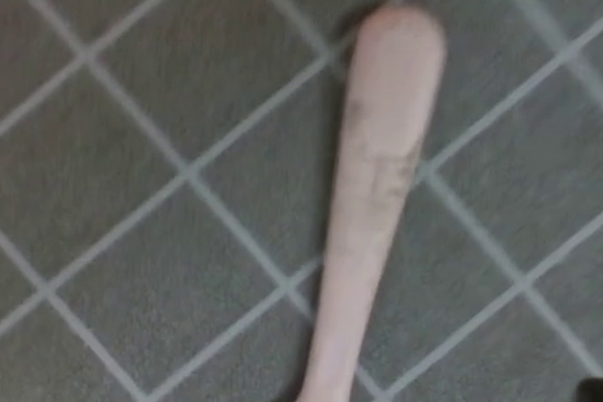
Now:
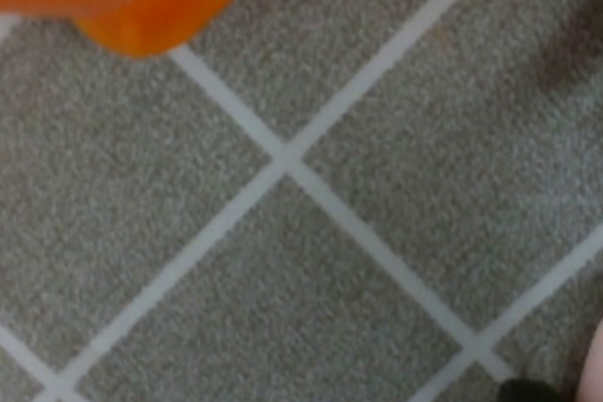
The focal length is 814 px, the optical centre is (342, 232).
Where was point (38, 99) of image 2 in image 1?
out of view
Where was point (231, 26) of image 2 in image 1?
out of view
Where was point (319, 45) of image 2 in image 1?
out of view
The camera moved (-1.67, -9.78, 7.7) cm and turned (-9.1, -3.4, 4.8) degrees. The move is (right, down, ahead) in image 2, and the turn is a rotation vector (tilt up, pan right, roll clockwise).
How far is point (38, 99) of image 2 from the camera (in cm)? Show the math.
Match in image 1: out of view, so can't triangulate
Estimated depth ≈ 11.5 cm
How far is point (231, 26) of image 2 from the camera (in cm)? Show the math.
Match in image 1: out of view, so can't triangulate
Estimated depth ≈ 11.2 cm
